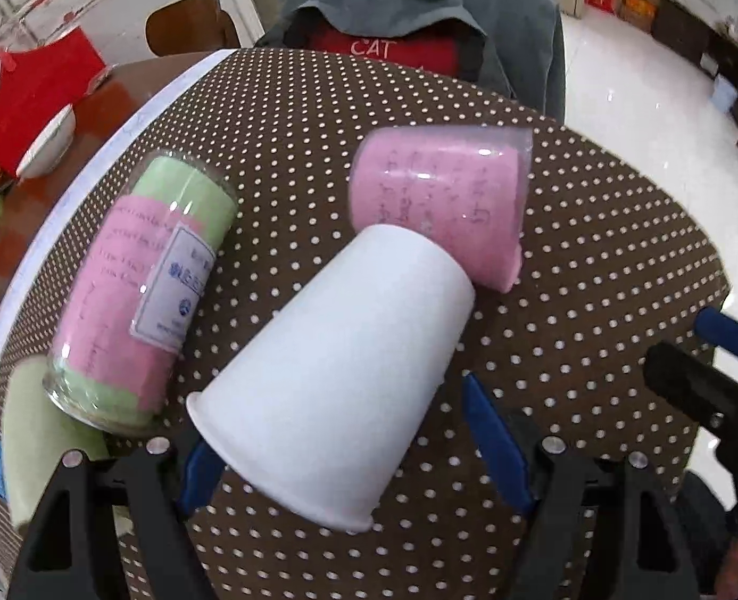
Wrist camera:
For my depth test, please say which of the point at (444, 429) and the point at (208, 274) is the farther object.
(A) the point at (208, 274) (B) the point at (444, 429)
A
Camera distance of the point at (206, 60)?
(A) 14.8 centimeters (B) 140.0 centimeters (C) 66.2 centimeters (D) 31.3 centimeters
D
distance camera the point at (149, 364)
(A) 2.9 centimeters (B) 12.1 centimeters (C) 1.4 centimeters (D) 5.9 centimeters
B
